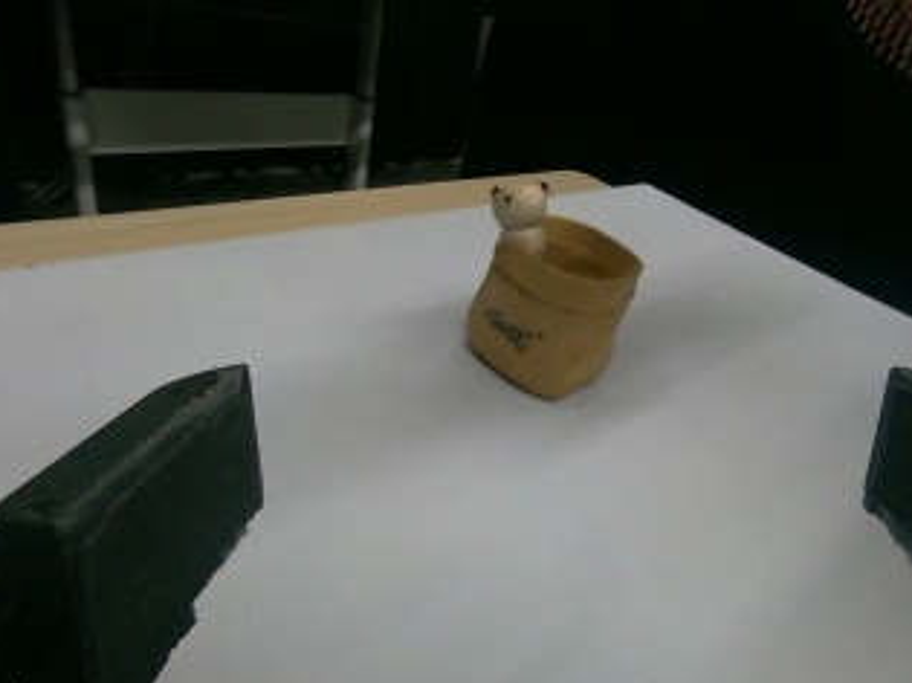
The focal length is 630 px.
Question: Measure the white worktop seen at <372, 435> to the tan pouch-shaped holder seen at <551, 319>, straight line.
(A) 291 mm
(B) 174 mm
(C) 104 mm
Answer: (C)

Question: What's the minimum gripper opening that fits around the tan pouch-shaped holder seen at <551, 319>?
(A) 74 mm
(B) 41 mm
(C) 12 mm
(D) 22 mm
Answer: (A)

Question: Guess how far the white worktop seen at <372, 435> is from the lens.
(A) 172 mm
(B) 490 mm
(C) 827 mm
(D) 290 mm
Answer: (D)

